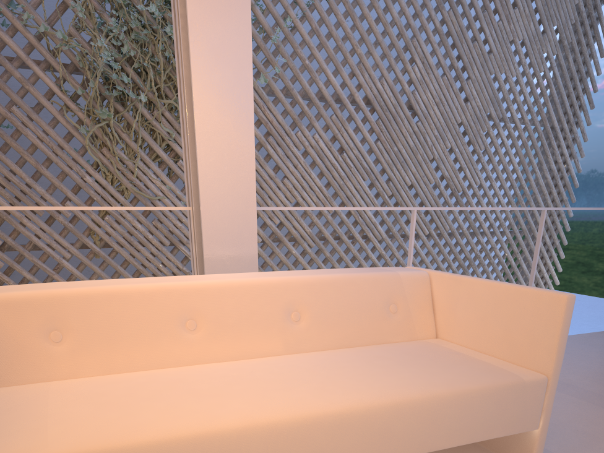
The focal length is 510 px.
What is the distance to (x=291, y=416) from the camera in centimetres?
71

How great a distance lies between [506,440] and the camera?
3.21ft

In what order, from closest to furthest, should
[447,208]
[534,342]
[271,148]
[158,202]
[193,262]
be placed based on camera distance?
[534,342], [193,262], [447,208], [158,202], [271,148]

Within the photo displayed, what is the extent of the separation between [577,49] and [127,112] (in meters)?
3.35

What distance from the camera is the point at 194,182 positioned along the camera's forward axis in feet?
4.82

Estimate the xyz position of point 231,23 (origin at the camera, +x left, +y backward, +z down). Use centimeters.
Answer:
(16, -143, -43)

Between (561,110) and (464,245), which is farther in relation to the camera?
(561,110)

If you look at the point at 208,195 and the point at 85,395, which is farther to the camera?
the point at 208,195

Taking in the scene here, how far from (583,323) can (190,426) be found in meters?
9.92

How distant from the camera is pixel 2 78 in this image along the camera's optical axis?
8.67 ft

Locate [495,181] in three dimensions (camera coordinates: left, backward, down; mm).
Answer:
(-1458, -4263, -303)

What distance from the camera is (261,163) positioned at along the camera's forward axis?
322 cm

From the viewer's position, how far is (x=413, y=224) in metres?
1.78

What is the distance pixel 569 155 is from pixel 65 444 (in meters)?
4.88

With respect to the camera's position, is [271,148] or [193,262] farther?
[271,148]

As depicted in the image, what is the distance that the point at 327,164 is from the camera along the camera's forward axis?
3.44 m

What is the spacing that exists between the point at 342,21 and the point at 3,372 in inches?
118

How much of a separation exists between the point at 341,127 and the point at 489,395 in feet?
9.02

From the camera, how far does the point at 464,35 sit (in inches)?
154

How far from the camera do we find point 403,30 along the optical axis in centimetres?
367

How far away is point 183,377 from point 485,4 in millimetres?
3761

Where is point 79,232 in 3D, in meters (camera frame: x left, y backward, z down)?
(1.11, -2.72, 0.03)

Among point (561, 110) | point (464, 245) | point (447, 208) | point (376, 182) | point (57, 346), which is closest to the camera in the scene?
point (57, 346)
